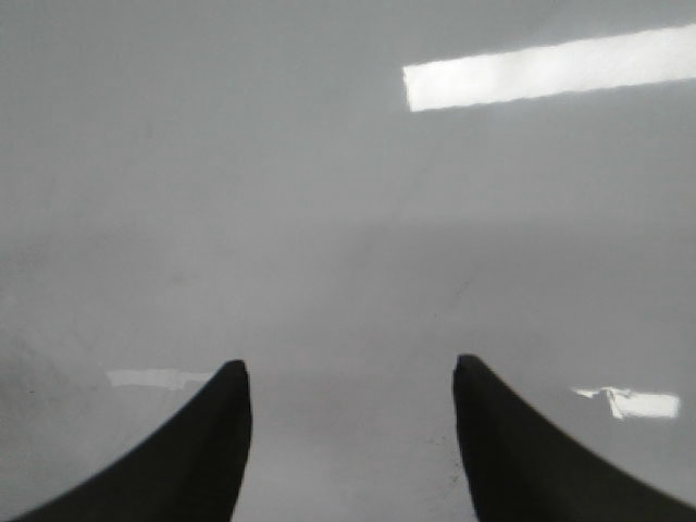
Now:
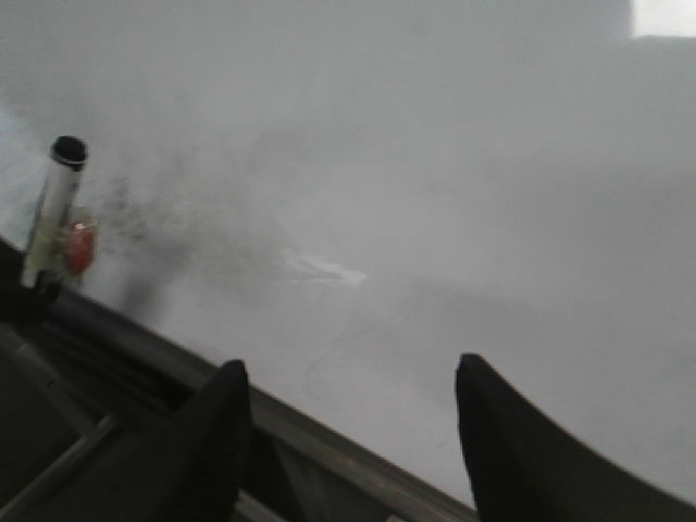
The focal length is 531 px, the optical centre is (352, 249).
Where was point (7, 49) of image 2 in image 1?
out of view
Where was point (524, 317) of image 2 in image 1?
[265, 378]
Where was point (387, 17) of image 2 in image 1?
[95, 139]
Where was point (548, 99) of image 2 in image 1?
[242, 189]
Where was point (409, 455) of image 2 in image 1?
out of view
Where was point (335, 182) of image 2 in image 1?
[74, 297]
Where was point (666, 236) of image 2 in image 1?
[348, 281]
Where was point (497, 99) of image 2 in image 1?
[203, 196]
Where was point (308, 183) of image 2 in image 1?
[46, 304]
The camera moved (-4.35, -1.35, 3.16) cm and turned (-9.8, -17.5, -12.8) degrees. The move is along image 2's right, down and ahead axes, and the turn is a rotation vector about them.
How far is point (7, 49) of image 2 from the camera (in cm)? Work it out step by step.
In image 1: out of view, so can't triangulate
Depth by eye ≈ 47.5 cm
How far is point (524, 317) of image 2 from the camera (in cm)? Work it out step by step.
In image 1: (265, 378)
Lens distortion: small
Corrected for the turn = (265, 378) rotated by (9.8, 17.5, 12.8) degrees = (412, 280)
Shift in x = 412 - 524 = -112 px
Pixels from centre = 412 - 352 = 60 px
Depth = (focal length · move right - pixels from centre · move ahead) / shift = (531 · (-4.35) - 60 · 3.16) / (-112) = (-2309.85 - 189.6) / (-112) = -2499.45 / (-112) = 22.3 cm
